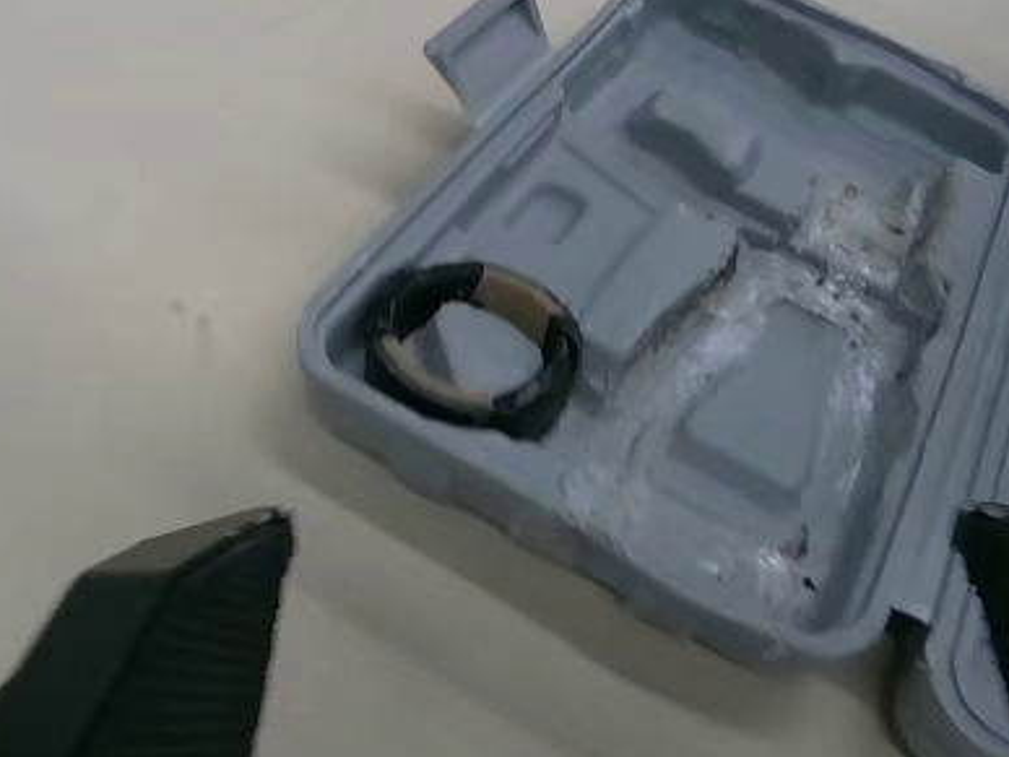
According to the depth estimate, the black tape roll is 20 centimetres from the camera.
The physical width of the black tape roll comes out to 4 centimetres.
